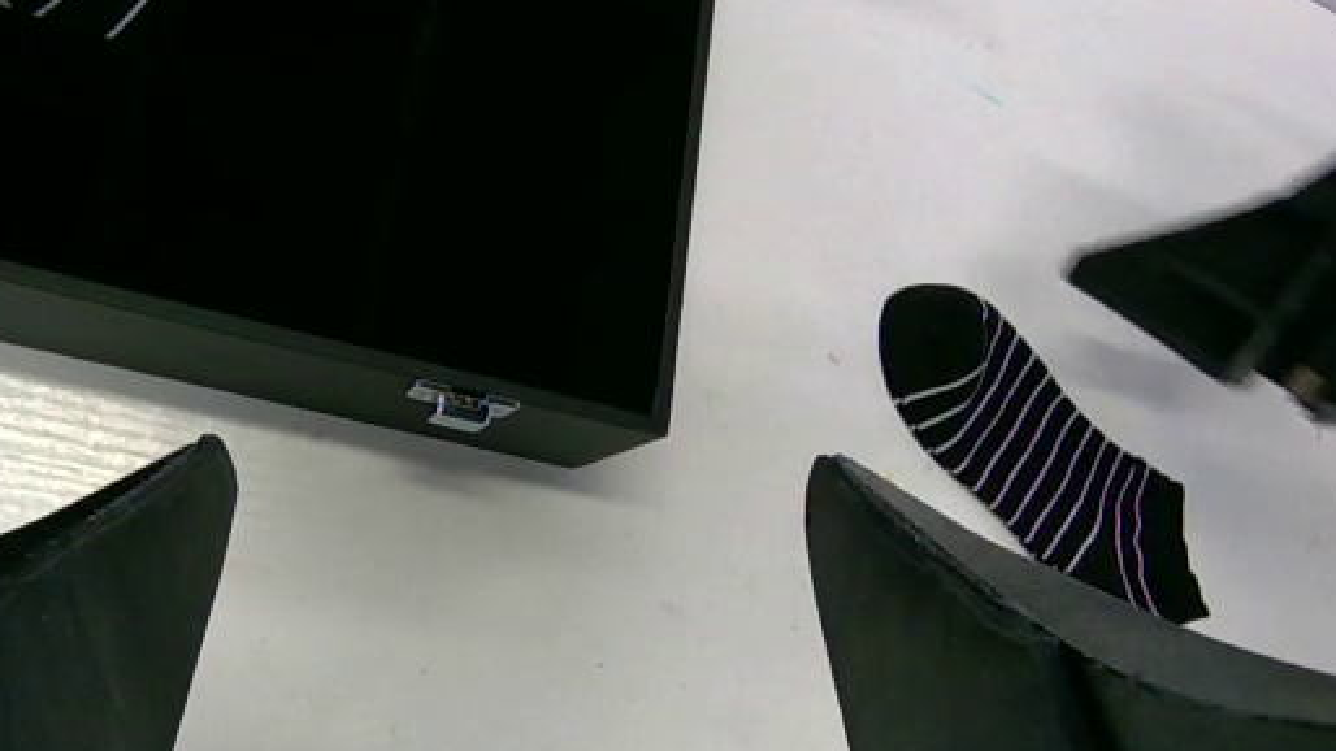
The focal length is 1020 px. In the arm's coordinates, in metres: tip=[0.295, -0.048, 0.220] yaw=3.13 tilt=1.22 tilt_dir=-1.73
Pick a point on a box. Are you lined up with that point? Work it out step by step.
Box: pixel (385, 188)
Going straight down, the gripper lands at: (295, 579)
Offset right in the picture ≈ 0.015 m
Offset up in the picture ≈ 0.134 m
Picture right, in the arm's axes = (cos(yaw), sin(yaw)) = (cos(3.13), sin(3.13)) = (-1.000, 0.012)
Picture up, in the arm's axes = (-sin(yaw), cos(yaw)) = (-0.012, -1.000)
Move = offset right × picture right + offset up × picture up = 0.015 × (-1.000, 0.012) + 0.134 × (-0.012, -1.000) = (-0.017, -0.134) m
Target = tip + move = (0.295, -0.048) + (-0.017, -0.134) = (0.278, -0.182) m
Distance to move = √((-0.017)² + (-0.134)²) = 0.135 m
Lined up (within 0.02 m)? 0.135 ≥ 0.02, so no
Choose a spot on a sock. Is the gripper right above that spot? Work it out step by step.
Sock: pixel (1090, 508)
Going straight down, the gripper lands at: (295, 579)
Offset right in the picture ≈ 0.355 m
Offset up in the picture ≈ 0.048 m
Picture right, in the arm's axes = (cos(yaw), sin(yaw)) = (cos(3.13), sin(3.13)) = (-1.000, 0.012)
Picture up, in the arm's axes = (-sin(yaw), cos(yaw)) = (-0.012, -1.000)
Move = offset right × picture right + offset up × picture up = 0.355 × (-1.000, 0.012) + 0.048 × (-0.012, -1.000) = (-0.356, -0.044) m
Target = tip + move = (0.295, -0.048) + (-0.356, -0.044) = (-0.061, -0.092) m
Distance to move = √((-0.356)² + (-0.044)²) = 0.359 m
Lined up (within 0.02 m)? 0.359 ≥ 0.02, so no
